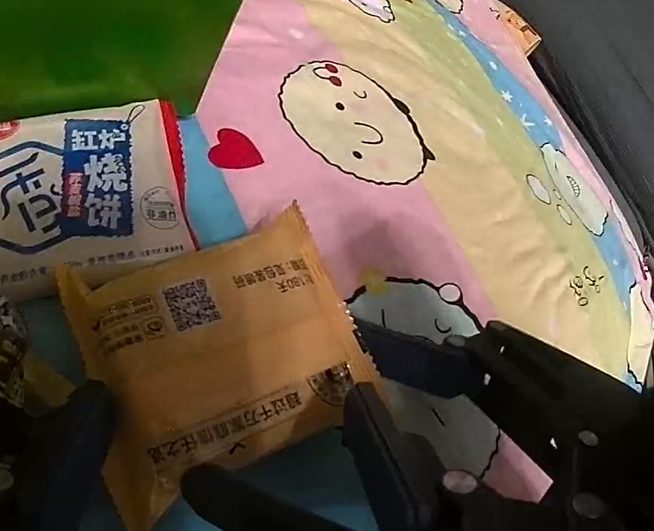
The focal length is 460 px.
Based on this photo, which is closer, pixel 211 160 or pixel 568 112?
pixel 211 160

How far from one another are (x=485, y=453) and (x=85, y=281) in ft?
0.58

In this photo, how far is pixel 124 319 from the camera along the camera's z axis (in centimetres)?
10.9

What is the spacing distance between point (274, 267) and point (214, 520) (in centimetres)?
7.4

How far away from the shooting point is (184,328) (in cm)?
11.5

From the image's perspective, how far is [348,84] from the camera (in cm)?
26.9

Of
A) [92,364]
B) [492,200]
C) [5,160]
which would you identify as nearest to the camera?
[92,364]

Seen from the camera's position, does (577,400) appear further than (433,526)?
Yes

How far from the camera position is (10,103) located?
0.415 feet

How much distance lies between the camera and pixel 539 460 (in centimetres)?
12.3

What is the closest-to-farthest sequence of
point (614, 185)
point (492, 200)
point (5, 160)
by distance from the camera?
point (5, 160)
point (492, 200)
point (614, 185)

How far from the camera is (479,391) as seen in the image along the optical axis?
5.77 inches

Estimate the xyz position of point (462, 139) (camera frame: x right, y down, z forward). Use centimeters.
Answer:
(10.0, -8.9, 31.4)

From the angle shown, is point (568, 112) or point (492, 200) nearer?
point (492, 200)

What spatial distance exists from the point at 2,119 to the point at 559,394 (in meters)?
0.22

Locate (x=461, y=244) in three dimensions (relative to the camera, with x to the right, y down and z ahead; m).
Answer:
(0.075, -0.012, 0.246)

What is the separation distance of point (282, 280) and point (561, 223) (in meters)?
0.30

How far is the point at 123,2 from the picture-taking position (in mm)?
116

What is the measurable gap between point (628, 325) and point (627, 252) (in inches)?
6.35

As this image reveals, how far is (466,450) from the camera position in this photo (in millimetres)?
180

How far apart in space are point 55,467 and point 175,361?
4.6cm

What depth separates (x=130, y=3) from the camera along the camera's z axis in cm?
11.8

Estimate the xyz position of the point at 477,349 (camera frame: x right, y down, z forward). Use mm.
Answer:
(54, 29, 155)
